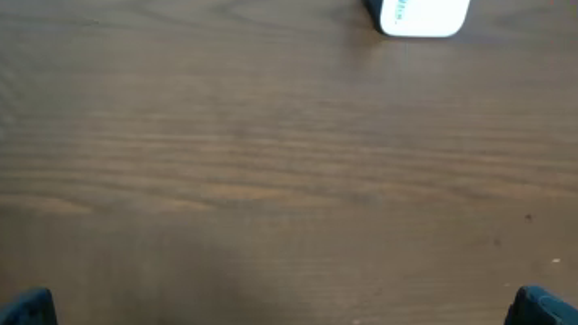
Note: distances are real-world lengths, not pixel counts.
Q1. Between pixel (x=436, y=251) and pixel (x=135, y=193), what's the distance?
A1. 19 cm

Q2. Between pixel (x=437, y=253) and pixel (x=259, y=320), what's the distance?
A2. 12 cm

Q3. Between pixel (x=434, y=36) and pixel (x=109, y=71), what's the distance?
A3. 31 cm

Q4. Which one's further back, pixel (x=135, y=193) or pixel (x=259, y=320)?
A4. Pixel (x=135, y=193)

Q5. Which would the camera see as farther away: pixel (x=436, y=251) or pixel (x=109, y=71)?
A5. Pixel (x=109, y=71)

